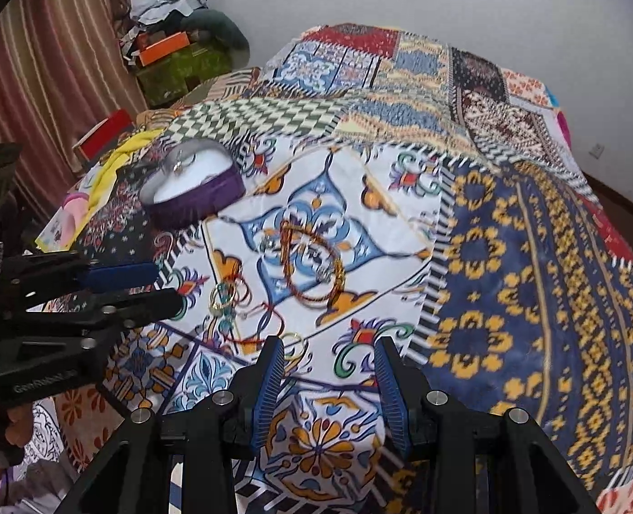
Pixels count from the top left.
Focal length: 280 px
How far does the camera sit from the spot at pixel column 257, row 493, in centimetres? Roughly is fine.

Approximately 10 centimetres

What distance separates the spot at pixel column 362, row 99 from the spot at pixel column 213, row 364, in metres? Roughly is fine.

Approximately 0.40 metres

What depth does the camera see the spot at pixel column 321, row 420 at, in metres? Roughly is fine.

Approximately 0.12 metres

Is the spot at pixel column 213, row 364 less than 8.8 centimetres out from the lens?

No

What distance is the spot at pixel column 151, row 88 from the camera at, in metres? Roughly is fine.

Approximately 1.27 metres

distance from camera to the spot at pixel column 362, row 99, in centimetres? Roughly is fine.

Approximately 37 centimetres

